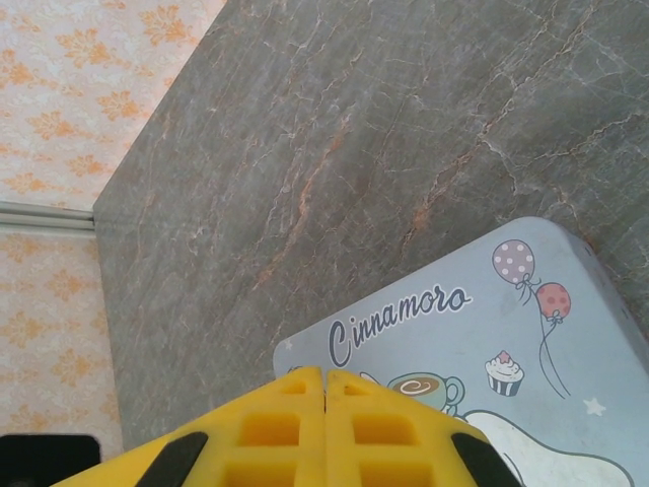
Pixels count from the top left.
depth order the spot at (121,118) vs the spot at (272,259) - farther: spot at (121,118)
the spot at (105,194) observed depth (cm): 65.1
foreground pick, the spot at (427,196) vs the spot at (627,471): spot at (627,471)
